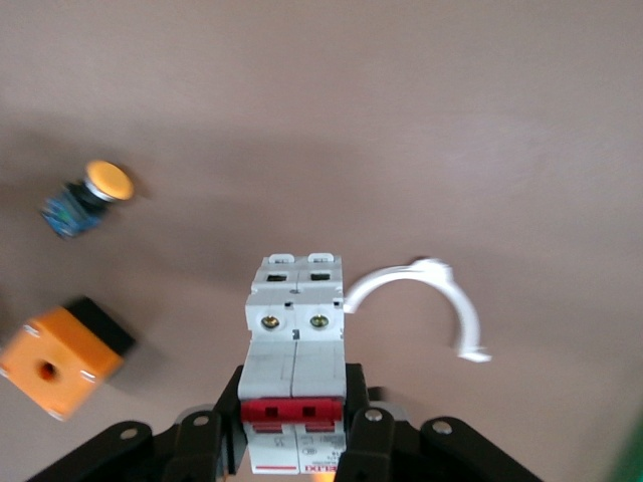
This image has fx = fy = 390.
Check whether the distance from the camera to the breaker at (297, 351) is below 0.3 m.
Yes
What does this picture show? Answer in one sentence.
A black gripper holds a white circuit breaker with a red switch, while a push button with a yellow-orange cap, an orange and black box and a curved white part lie on the surface around it.
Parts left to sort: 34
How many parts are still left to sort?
34 parts
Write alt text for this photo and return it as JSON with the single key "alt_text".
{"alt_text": "A black gripper holding a white and red circuit breaker above a plain surface with a few scattered parts"}
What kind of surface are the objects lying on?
A plain, brownish-beige surface
